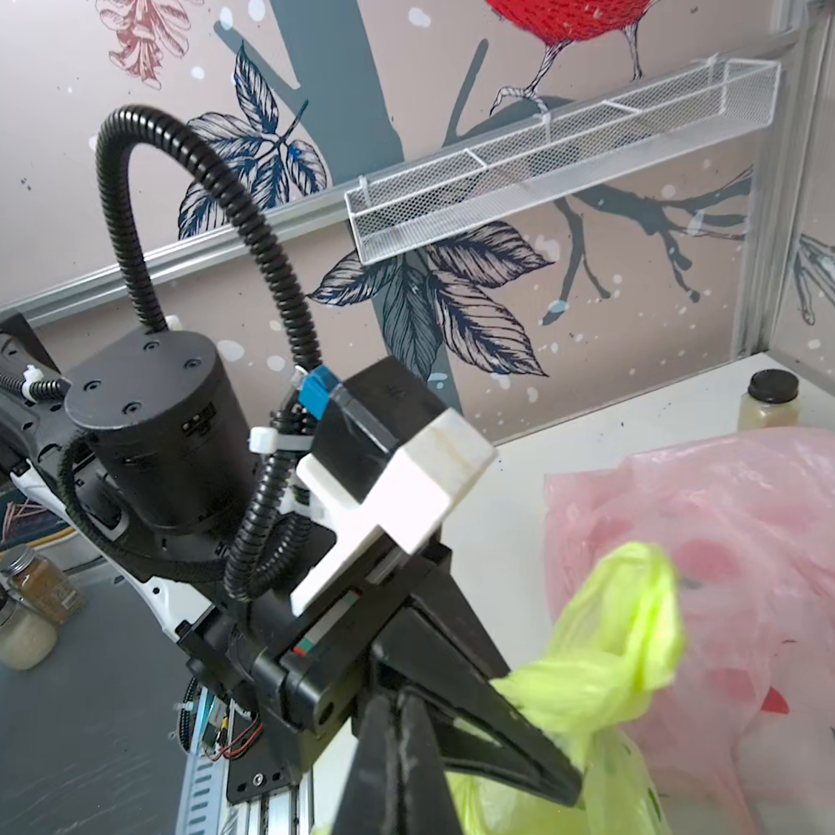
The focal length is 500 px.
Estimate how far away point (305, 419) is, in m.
0.171
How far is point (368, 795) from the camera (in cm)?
7.0
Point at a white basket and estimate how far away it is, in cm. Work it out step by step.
Position in the image: (588, 143)
Edges: (352, 225), (778, 77)
Size in the image = √((778 - 352)² + (225 - 77)²) = 451 px
Physical size ≈ 45.1 cm
Distance from the camera = focal length × physical size / size in the image = 500 × 45.1 / 451 = 50.0 cm
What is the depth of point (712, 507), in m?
0.546
